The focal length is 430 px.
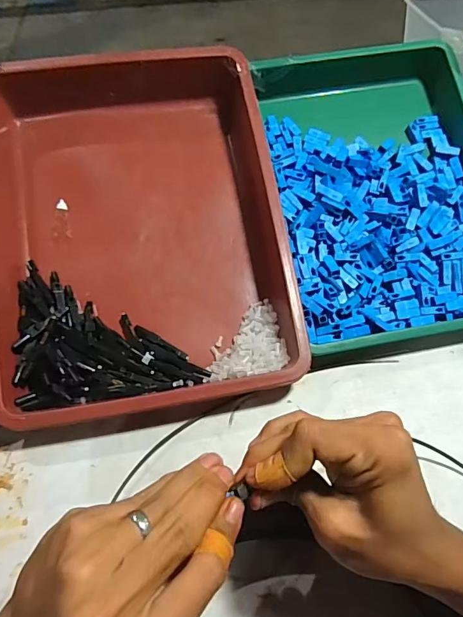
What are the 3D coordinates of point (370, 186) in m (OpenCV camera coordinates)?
(0.146, -0.125, 0.455)

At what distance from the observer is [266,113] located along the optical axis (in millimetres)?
498

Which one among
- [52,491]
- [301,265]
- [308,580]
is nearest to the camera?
[308,580]

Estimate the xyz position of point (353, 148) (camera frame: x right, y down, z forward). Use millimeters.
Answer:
(132, -170, 476)

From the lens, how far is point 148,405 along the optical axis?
0.359 m

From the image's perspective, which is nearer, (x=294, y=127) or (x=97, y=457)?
(x=97, y=457)

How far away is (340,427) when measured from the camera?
0.208 m

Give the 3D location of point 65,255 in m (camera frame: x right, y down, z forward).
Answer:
(-0.162, -0.050, 0.433)

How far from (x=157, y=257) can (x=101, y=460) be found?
20.2 centimetres

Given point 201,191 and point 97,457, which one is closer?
point 97,457

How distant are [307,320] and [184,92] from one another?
11.22 inches

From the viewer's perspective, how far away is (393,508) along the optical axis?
19.8 centimetres

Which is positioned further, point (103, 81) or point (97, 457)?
point (103, 81)

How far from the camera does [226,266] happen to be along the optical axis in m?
0.439

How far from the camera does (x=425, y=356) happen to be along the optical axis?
0.408 meters

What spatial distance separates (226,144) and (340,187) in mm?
132

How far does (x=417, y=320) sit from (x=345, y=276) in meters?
0.081

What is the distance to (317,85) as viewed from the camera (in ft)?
1.608

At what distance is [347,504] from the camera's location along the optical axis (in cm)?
21.0

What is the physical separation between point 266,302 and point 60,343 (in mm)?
194

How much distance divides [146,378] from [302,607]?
22.1cm

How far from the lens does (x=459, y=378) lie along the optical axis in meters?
0.392

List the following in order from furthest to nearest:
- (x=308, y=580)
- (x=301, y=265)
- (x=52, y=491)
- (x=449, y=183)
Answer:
(x=449, y=183)
(x=301, y=265)
(x=52, y=491)
(x=308, y=580)
